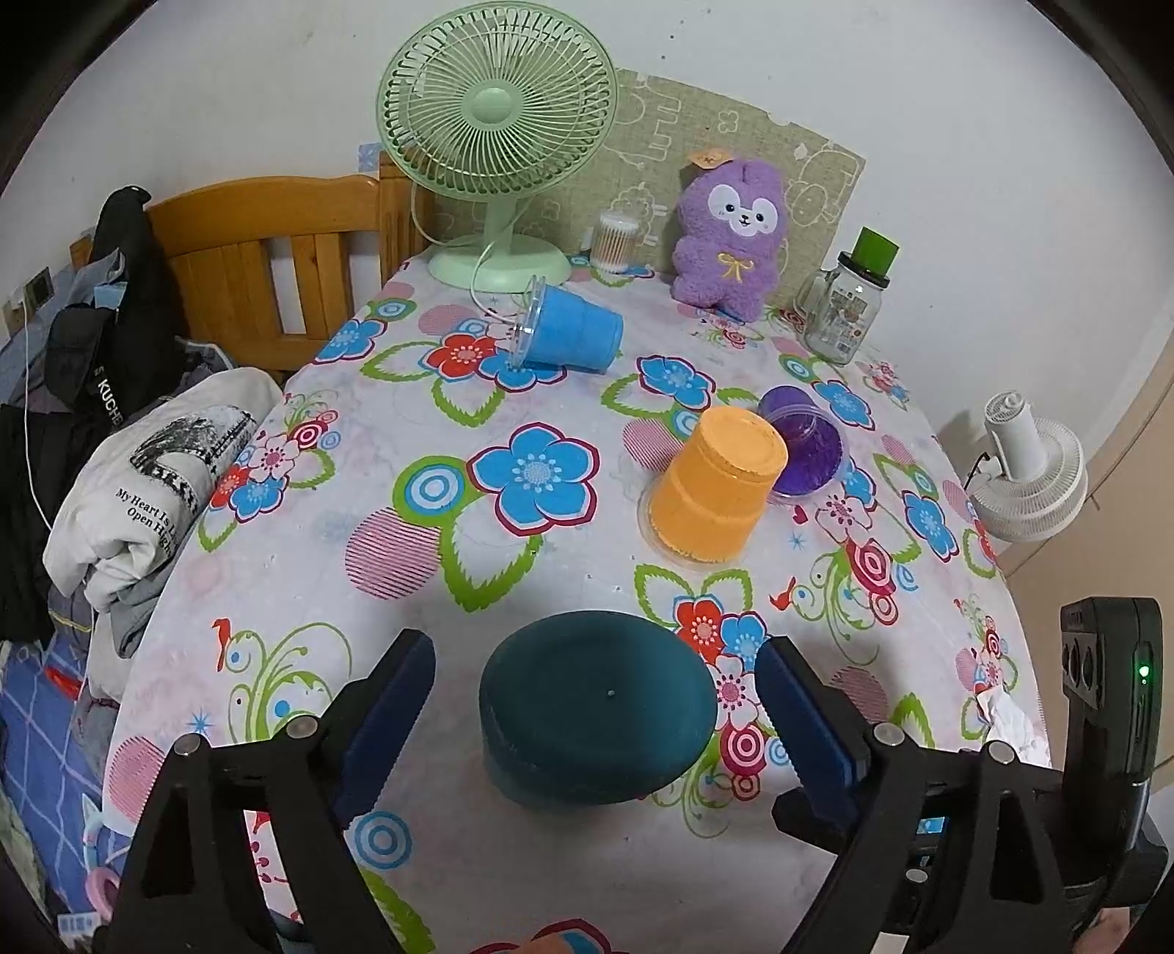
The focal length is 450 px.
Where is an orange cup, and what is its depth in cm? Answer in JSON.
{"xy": [706, 501], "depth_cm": 23.6}
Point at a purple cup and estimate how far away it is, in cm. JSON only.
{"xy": [813, 435], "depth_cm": 31.2}
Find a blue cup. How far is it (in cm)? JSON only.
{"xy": [564, 329], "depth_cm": 32.8}
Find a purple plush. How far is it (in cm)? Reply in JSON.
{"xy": [731, 210], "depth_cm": 43.4}
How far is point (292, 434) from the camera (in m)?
0.27
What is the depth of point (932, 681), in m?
0.24
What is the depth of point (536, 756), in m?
0.09
